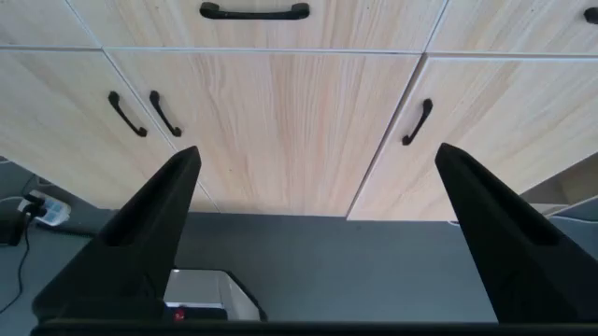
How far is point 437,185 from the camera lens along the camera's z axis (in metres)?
0.726

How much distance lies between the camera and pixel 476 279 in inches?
40.25

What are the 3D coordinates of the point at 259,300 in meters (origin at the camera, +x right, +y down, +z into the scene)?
(-0.122, 0.412, 0.944)

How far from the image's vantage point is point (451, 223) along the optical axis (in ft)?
3.638

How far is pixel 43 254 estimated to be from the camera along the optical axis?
941mm

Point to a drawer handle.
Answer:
(254, 16)

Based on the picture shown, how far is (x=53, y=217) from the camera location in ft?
3.219

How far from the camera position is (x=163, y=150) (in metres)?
0.597

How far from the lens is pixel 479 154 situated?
1.953 ft

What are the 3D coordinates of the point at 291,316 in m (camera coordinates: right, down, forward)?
(-0.023, 0.462, 0.939)

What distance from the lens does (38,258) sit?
36.79 inches
